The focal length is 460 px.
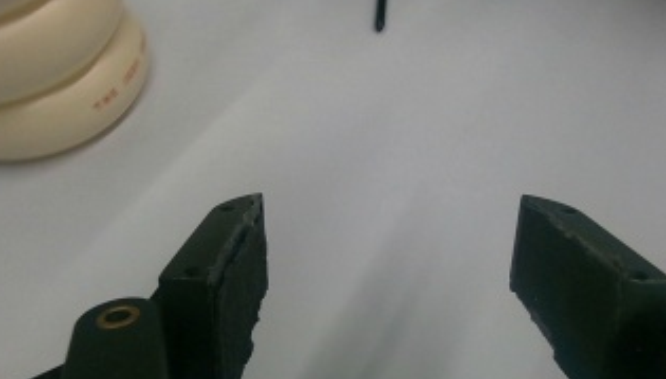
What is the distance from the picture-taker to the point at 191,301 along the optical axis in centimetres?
6.9

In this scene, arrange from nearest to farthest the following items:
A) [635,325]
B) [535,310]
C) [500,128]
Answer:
[635,325], [535,310], [500,128]

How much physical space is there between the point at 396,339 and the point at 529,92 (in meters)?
0.150

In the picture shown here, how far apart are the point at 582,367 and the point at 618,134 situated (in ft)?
0.621

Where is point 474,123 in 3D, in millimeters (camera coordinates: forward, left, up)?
(226, -71, 33)

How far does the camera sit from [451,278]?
0.602ft

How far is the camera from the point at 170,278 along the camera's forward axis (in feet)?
0.224

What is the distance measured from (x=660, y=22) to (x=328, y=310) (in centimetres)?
26.7

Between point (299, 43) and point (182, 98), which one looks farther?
point (299, 43)

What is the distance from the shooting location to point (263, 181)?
0.680 ft

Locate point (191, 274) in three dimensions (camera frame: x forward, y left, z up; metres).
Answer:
(0.071, 0.021, -0.013)

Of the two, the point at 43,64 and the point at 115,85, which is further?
the point at 115,85

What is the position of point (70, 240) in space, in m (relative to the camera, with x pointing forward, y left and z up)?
(0.191, 0.107, -0.021)

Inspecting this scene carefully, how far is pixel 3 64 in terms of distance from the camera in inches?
6.57

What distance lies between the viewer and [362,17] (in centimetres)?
26.8

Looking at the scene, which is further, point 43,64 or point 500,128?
point 500,128

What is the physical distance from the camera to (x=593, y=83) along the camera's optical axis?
24.3 cm

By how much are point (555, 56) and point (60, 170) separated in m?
0.259

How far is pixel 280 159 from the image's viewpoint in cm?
21.4

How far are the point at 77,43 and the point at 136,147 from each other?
0.052 metres

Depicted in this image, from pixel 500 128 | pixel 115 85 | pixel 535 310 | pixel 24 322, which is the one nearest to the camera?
pixel 535 310

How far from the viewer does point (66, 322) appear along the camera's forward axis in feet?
0.568

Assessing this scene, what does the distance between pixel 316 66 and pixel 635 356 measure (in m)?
0.207
